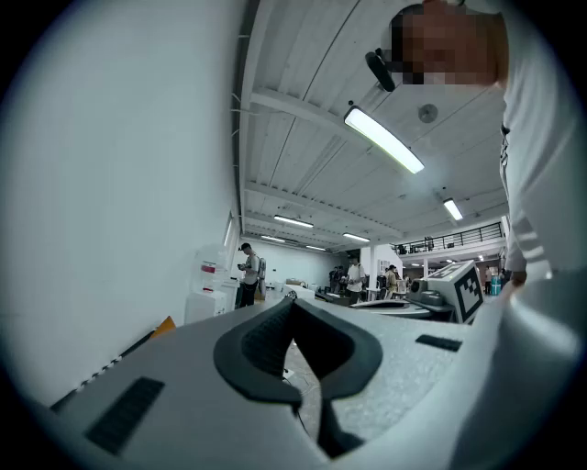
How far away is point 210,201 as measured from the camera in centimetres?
154.4

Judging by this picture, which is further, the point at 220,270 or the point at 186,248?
the point at 220,270

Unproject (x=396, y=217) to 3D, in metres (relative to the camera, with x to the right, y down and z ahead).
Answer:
(2.940, -0.335, 3.309)

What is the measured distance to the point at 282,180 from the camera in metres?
2.707

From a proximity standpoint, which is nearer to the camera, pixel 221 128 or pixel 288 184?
pixel 221 128

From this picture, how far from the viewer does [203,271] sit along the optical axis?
1.256 meters

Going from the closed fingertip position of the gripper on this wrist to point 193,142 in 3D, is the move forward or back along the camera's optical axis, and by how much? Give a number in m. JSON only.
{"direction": "forward", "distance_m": 0.659}

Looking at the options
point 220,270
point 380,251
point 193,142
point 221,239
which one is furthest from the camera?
point 380,251

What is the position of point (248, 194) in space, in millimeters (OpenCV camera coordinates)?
(-1138, -907, 3421)

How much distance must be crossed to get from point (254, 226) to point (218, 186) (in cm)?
347.1

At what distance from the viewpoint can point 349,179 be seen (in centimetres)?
233.9

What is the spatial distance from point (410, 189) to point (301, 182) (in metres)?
2.204

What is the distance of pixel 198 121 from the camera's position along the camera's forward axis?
718 mm

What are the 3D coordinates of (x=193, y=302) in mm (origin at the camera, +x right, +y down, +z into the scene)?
(-1008, 751, 1125)

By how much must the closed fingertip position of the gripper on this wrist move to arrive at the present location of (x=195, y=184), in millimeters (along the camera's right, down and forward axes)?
(-856, -451, 929)

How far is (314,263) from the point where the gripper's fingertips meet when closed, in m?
5.696

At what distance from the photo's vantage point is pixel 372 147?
1.400 metres

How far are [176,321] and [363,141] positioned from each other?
270.1 centimetres

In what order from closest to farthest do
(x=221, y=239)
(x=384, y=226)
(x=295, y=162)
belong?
(x=295, y=162), (x=221, y=239), (x=384, y=226)

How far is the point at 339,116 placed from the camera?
1257 mm

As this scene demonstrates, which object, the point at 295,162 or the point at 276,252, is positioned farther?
the point at 276,252

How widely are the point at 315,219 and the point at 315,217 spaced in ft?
0.772

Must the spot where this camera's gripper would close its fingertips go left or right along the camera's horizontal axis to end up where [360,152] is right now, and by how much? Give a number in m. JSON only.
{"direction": "right", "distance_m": 0.988}

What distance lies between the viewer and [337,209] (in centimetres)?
349.5

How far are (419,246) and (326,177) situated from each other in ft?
15.804

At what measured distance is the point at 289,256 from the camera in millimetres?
5437

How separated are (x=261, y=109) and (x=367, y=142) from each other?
1281mm
